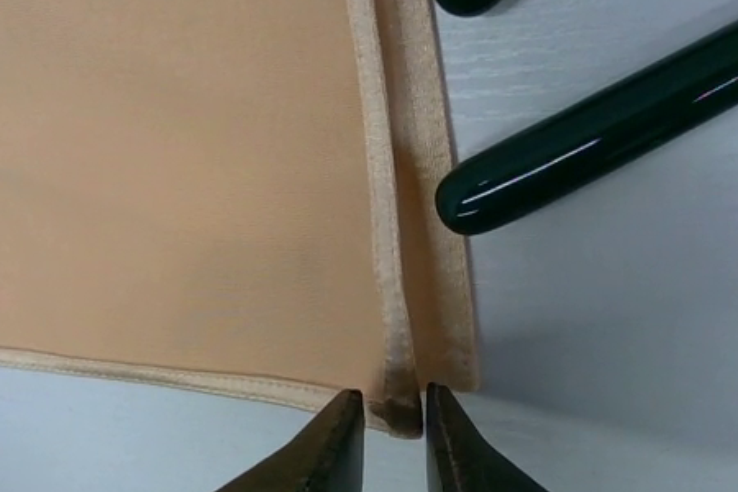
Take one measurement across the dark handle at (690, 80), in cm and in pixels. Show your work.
Real size ≈ 1.2 cm
Edge pixels: (676, 52), (709, 116)
Apparent size = √((709 − 676)² + (116 − 52)²) = 72 px
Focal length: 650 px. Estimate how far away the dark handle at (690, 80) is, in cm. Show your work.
Depth = focal length × real size / apparent size = 650 × 1.2 / 72 = 10.8 cm
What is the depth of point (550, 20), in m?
0.113
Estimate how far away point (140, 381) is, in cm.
19.9
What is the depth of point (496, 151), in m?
0.121
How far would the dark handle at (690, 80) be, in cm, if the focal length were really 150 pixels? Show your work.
Depth = focal length × real size / apparent size = 150 × 1.2 / 72 = 2.5 cm
